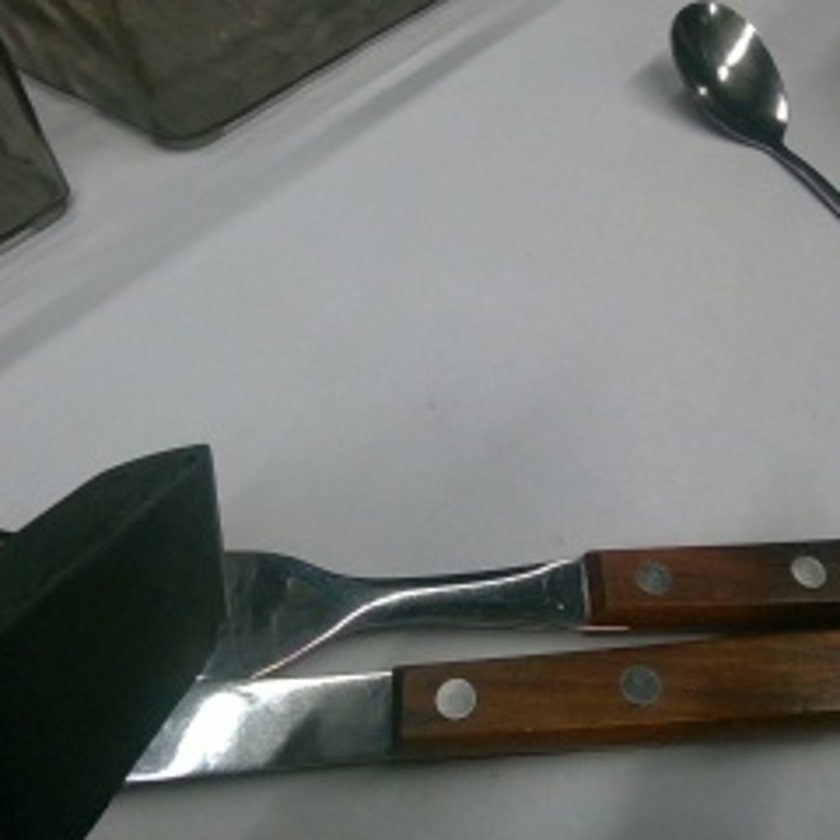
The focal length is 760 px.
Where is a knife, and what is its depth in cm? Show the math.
Location: (642, 694)
Opposite edges: (569, 654), (576, 749)
Span in the image = sqrt((576 - 569)^2 + (749 - 654)^2) = 95 px
Real span ≈ 1.3 cm
Distance from the camera = focal length * real span / span in the image = 760 * 1.3 / 95 = 10.4 cm
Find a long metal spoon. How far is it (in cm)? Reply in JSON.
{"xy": [726, 61], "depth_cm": 22.1}
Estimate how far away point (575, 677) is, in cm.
11.4
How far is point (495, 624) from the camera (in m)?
0.13
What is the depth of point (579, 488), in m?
0.15
